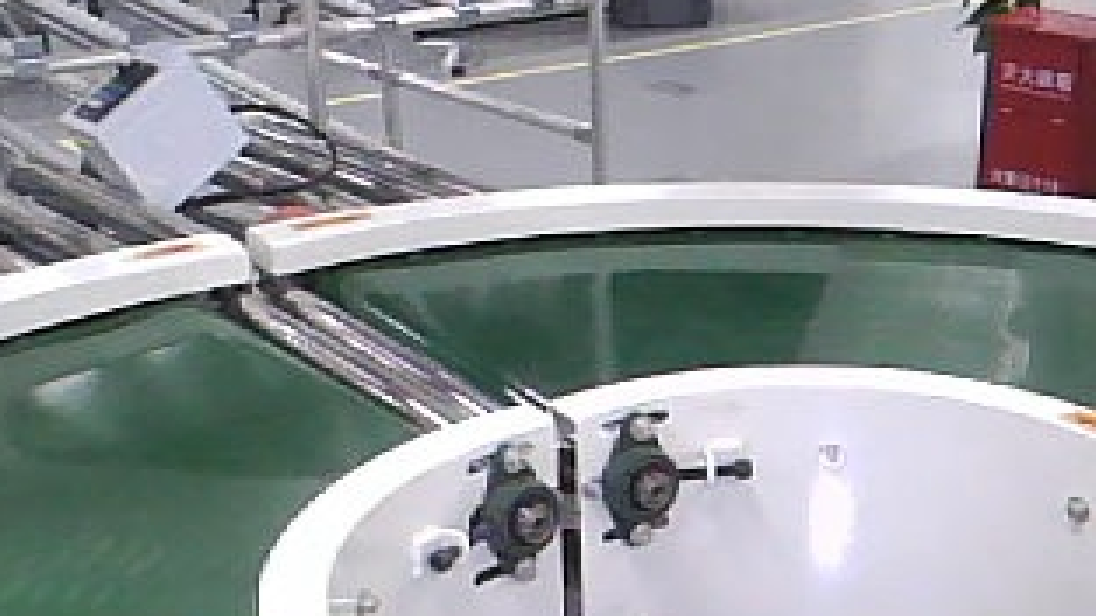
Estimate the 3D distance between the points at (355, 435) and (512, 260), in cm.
50.1
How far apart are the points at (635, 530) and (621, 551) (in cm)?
2.0
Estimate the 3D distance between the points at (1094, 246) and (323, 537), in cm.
95.3
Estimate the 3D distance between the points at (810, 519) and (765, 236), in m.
0.518
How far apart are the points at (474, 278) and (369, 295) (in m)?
0.127
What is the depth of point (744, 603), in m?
1.397
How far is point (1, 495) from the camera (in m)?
1.251
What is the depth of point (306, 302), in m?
1.700
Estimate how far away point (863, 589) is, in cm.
139.0
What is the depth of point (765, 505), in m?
1.360
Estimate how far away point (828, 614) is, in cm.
140.5
